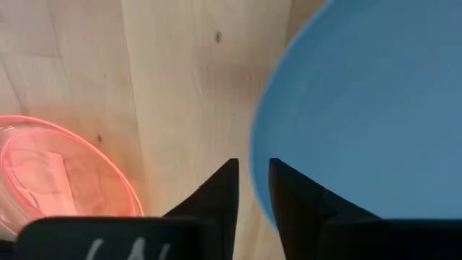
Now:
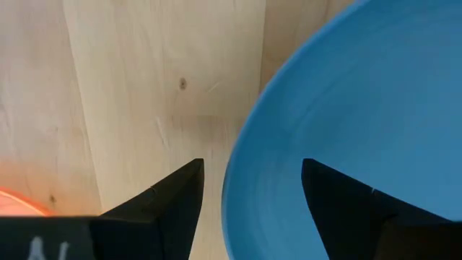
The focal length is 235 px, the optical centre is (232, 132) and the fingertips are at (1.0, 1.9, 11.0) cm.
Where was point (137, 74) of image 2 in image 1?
[178, 27]
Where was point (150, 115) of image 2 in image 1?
[187, 65]
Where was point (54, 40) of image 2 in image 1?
out of view
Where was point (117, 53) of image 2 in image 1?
[162, 7]
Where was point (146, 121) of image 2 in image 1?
[183, 71]
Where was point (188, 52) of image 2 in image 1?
[225, 8]
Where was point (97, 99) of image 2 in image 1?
[143, 51]
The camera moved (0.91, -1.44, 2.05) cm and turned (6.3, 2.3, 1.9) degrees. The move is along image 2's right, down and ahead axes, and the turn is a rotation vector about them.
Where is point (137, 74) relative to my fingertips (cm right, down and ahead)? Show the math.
Same point in image 1: (178, 27)
Lens distortion: small
With the camera's turn undone = (178, 27) rotated by (-6.3, -2.3, -1.9) degrees = (167, 58)
Parallax in x = 167 - 137 = 30 px
Pixels from centre = 167 - 232 = -65 px
Depth = (focal length * move right - pixels from centre * move ahead) / parallax = (235 * 0.91 - (-65) * 2.05) / 30 = (213.85 - (-133.25)) / 30 = 347.1 / 30 = 11.6 cm
Right of the camera = (x - centre x) * depth / focal length = (137 - 232) * 11.6 / 235 = -4.7 cm
Down from the camera = (y - centre y) * depth / focal length = (74 - 132) * 11.6 / 235 = -2.9 cm
From the fingertips = (right, down, depth) - fingertips = (-4.7, -2.9, 11.6) - (1.0, 1.9, 11.0) = (-5.7, -4.8, 0.6) cm
Between the fingers? no
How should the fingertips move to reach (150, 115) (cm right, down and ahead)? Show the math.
Same point in image 1: (187, 65)
Lens distortion: small
With the camera's turn undone = (187, 65) rotated by (-6.3, -2.3, -1.9) degrees = (177, 93)
Parallax in x = 177 - 150 = 27 px
Pixels from centre = 177 - 232 = -55 px
Depth = (focal length * move right - pixels from centre * move ahead) / parallax = (235 * 0.91 - (-55) * 2.05) / 27 = (213.85 - (-112.75)) / 27 = 326.6 / 27 = 12.1 cm
Right of the camera = (x - centre x) * depth / focal length = (150 - 232) * 12.1 / 235 = -4.2 cm
Down from the camera = (y - centre y) * depth / focal length = (115 - 132) * 12.1 / 235 = -0.9 cm
From the fingertips = (right, down, depth) - fingertips = (-4.2, -0.9, 12.1) - (1.0, 1.9, 11.0) = (-5.2, -2.8, 1.1) cm
Between the fingers? no
